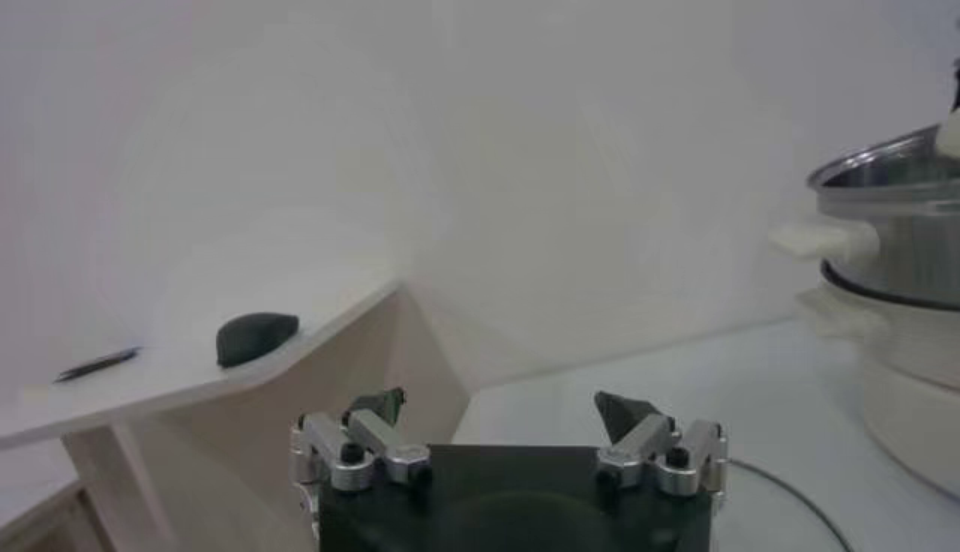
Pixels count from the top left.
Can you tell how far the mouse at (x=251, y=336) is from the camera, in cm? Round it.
48 centimeters.
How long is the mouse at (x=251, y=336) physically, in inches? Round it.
3 inches.
